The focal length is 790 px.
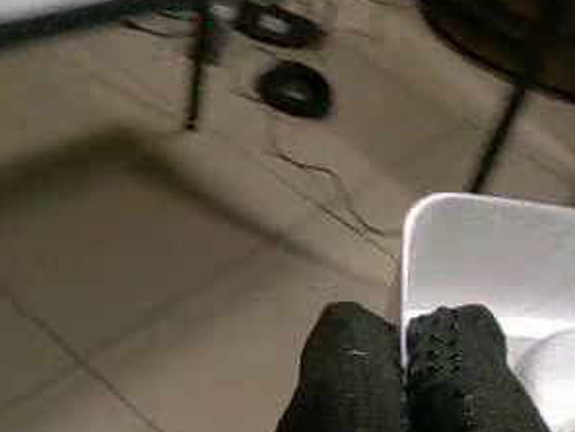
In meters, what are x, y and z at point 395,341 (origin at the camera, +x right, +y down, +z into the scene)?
(0.012, 0.014, 0.089)

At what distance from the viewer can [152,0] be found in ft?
1.236

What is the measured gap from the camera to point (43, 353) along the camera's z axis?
101.5 cm

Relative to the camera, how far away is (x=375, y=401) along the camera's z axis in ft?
0.230

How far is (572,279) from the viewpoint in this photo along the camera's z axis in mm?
136

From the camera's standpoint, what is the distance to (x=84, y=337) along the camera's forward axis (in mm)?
1044

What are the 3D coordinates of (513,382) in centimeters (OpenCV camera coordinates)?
(2.2, 1.6, 7.5)

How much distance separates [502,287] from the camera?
0.134 metres

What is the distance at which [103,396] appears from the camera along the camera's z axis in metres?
0.982

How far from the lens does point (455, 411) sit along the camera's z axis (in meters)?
0.069

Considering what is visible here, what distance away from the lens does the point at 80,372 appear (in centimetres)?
100.3
